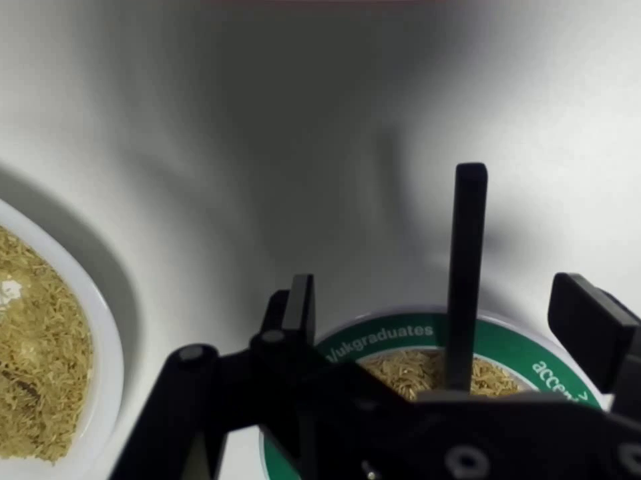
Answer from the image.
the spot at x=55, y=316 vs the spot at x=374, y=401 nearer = The spot at x=374, y=401
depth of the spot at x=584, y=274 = 21.8 centimetres
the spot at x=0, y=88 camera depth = 25.4 centimetres
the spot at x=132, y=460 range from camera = 8.0 centimetres
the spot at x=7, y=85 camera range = 25.2 centimetres
